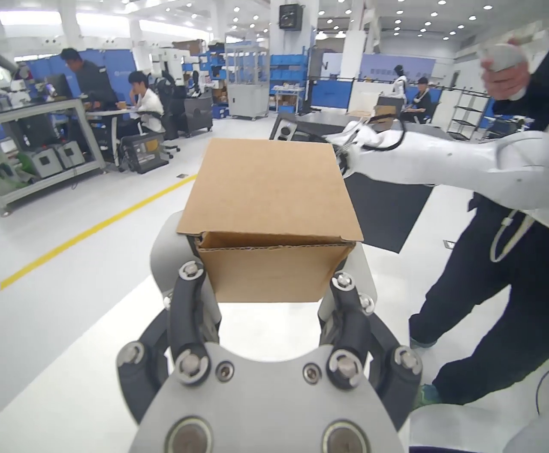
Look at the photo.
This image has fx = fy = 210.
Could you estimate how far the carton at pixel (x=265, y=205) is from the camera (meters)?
~0.10 meters
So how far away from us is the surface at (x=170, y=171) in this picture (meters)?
~2.63 meters
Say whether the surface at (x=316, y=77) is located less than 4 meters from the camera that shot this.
No
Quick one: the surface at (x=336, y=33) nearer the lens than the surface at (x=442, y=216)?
No
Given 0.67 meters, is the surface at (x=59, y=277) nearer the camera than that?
No
